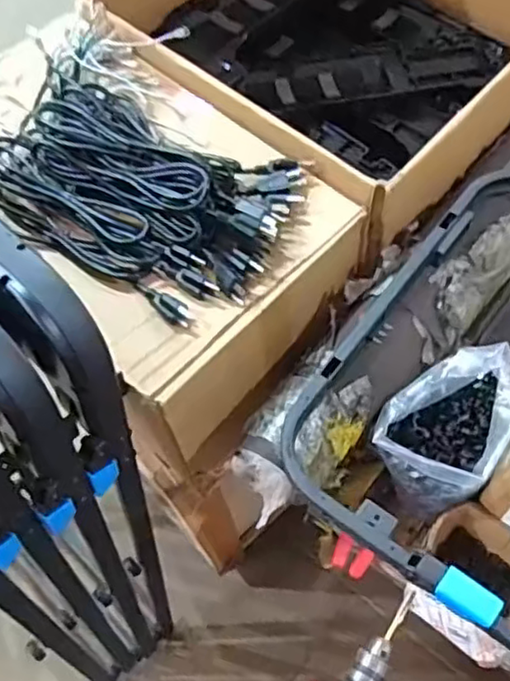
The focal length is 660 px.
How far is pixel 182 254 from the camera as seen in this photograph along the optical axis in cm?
75.9

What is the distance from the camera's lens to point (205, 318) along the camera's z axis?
2.360ft

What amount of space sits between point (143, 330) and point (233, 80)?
1.432 feet

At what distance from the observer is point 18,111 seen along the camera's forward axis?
91.4 centimetres

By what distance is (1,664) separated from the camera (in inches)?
55.67

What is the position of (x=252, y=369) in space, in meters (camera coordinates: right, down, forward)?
(-0.001, 0.037, 0.773)

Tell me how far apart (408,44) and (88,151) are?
1.955 feet

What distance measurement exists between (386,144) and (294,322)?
1.213 ft

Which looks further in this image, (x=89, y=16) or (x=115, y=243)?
(x=89, y=16)

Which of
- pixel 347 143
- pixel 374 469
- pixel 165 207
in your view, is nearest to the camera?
pixel 165 207

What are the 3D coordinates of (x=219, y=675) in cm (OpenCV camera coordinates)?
(-7.7, 72.6, 136.7)

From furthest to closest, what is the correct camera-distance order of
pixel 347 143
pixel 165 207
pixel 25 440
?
1. pixel 347 143
2. pixel 165 207
3. pixel 25 440

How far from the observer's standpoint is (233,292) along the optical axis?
0.720 meters

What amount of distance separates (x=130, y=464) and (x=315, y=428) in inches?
9.48

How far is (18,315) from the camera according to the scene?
1.907ft

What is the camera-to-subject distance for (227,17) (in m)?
1.084

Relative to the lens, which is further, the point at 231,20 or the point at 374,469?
the point at 231,20

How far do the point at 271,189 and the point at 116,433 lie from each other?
0.328m

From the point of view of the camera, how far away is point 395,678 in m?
1.267

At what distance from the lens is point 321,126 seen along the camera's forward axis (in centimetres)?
102.0

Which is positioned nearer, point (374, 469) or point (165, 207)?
point (165, 207)

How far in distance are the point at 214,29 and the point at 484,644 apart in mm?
961

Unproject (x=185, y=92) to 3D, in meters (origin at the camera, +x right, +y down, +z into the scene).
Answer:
(-0.087, -0.311, 0.885)
